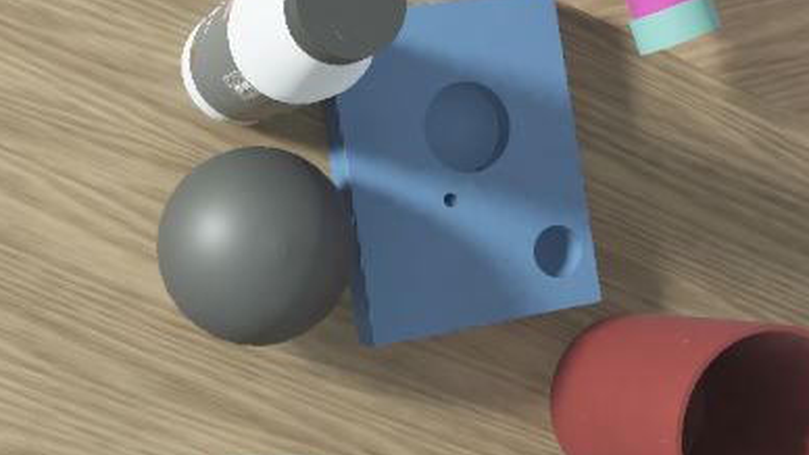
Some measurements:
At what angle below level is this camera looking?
70°.
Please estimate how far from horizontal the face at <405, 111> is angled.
0°.
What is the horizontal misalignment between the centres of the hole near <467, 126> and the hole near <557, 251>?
2.3 inches.
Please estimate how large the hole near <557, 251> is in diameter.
0.8 inches.
